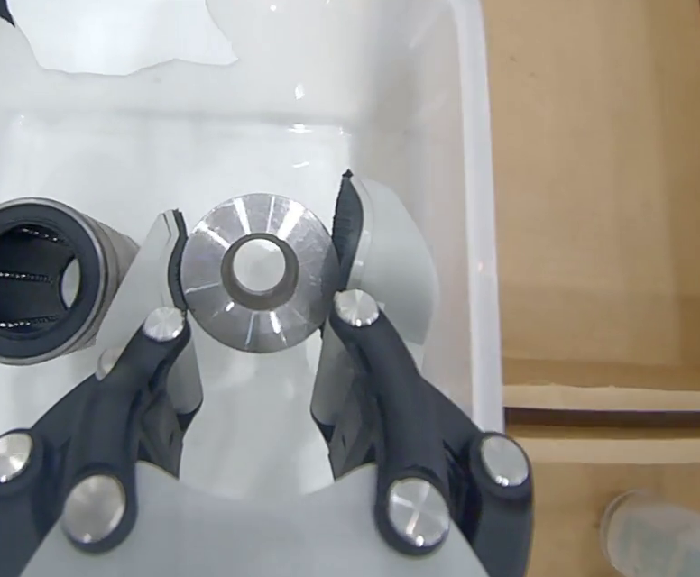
The cylindrical black-bored bearing seen at <23, 279> is at a depth of 5.3 inches.
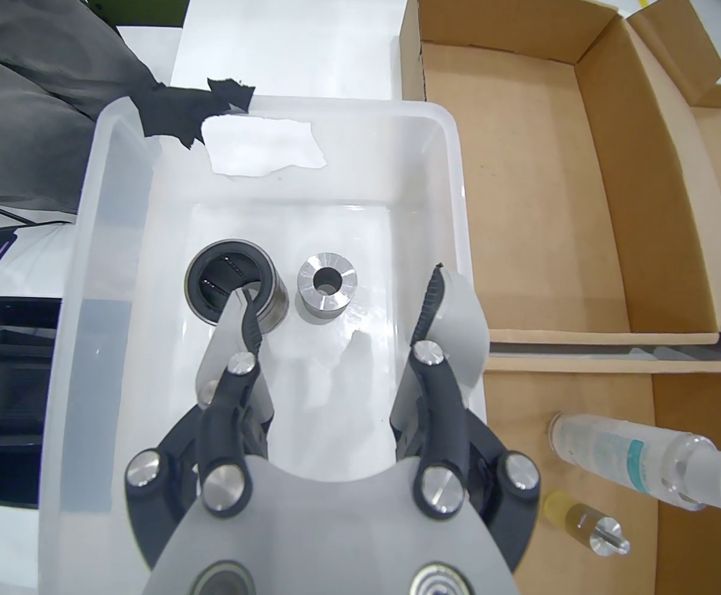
Pixel <290, 222> is at a depth of 9.4 inches.
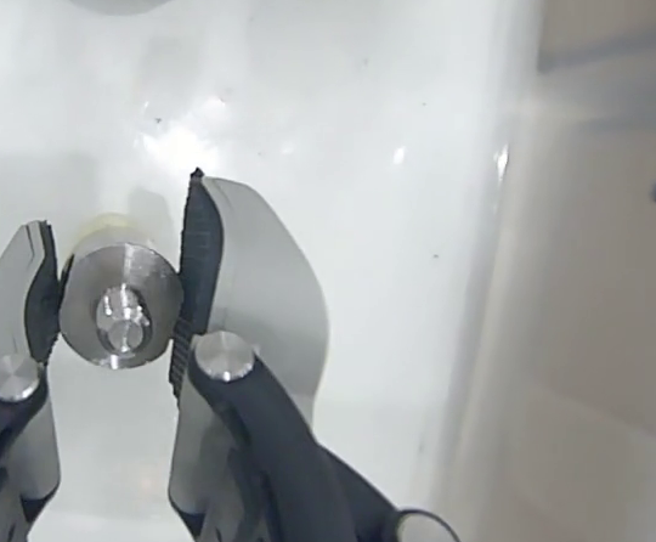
Pixel <459, 326> is at a depth of 7.9 inches.
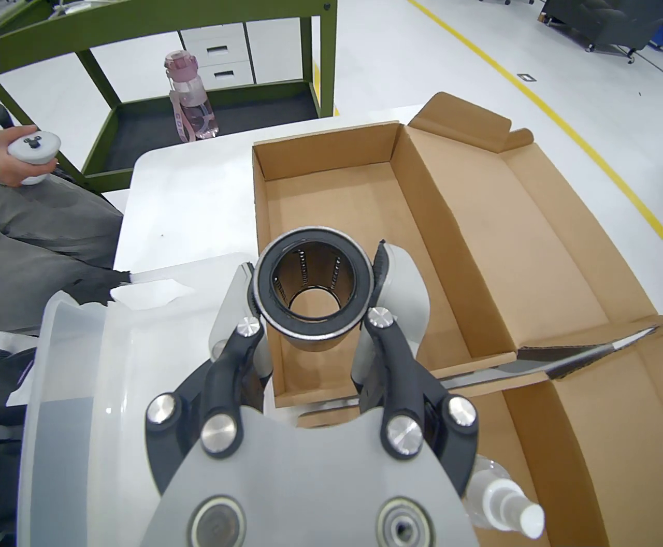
Pixel <368, 75> is at a depth of 64.6 inches.
